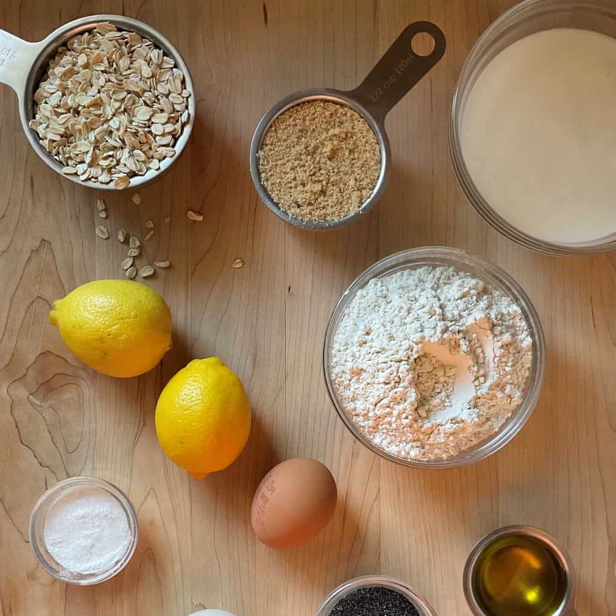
> how far apart the yellow lemon at (203, 417) and the small glass bowl at (489, 279)
Tell me briefly.
About 18.6 cm.
> From this photo, how wide is the yellow lemon at (203, 417)? Answer in a sentence.
I'd say 5.3 cm.
> need width of the glass bowl of flour at (433, 358)
Tell me briefly.
12.5 cm wide.
> Could you tell me the width of the small glass bowl at (489, 279)? Tell me briefly.
Looks like 12.7 cm.
